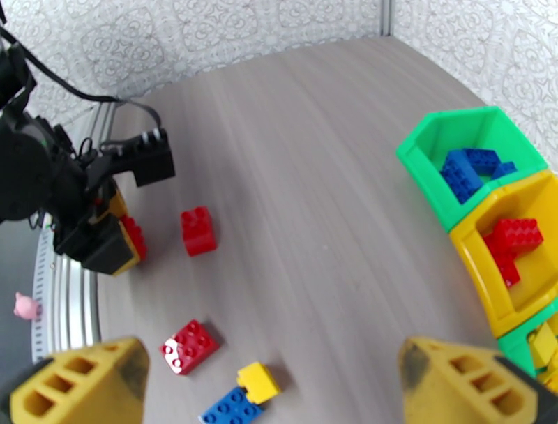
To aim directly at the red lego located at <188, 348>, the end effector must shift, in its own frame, down.
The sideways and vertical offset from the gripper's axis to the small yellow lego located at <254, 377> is 2 cm left and 12 cm down.
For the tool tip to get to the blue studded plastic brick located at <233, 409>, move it 4 cm left, 15 cm down and 4 cm forward.
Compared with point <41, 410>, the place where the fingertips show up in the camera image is higher.
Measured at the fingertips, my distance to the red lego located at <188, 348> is 17 cm.
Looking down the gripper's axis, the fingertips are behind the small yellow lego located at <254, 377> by 6 cm.
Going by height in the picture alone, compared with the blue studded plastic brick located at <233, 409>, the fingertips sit higher.
